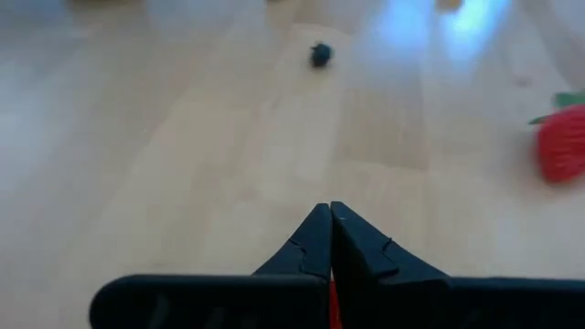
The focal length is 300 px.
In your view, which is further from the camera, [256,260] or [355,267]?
[256,260]

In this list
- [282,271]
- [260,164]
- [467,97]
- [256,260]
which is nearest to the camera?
[282,271]

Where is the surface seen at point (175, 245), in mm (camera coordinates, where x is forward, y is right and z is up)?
(116, -47, -31)

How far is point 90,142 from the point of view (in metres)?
0.149

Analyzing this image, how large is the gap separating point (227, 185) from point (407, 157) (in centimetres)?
8.9

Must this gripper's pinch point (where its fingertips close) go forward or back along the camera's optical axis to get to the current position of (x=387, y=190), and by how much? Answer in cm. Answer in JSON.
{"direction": "forward", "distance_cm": 2.5}

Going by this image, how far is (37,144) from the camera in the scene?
0.482 feet

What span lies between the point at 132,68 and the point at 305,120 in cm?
12.0

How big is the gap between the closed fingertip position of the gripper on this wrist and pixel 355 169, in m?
0.042

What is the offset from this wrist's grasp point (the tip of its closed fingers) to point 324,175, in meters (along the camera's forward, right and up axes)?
(0.030, 0.003, 0.016)

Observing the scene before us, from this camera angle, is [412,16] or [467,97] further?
[412,16]

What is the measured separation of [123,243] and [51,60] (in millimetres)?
157

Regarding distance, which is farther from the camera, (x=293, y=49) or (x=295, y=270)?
(x=293, y=49)

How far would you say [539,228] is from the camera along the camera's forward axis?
12.5 cm

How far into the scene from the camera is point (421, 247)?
0.388ft

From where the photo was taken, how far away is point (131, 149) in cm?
14.7

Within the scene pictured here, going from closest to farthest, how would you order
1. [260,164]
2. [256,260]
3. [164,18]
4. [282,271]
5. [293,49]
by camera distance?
[282,271] → [256,260] → [260,164] → [293,49] → [164,18]

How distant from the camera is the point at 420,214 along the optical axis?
5.02 inches

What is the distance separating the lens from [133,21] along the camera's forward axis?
0.229m

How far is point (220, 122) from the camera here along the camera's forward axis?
16.0 centimetres

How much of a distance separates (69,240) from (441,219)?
153 millimetres

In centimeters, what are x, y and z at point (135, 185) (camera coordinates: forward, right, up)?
(13.3, -7.2, -0.8)

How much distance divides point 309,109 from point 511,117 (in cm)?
11.7

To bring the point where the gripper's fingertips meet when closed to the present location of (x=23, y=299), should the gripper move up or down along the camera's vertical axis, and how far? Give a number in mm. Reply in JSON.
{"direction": "down", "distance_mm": 27}

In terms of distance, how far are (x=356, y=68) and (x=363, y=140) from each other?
6.6 centimetres

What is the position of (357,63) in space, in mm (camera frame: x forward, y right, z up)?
(199, 42, 70)

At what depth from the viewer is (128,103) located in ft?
0.550
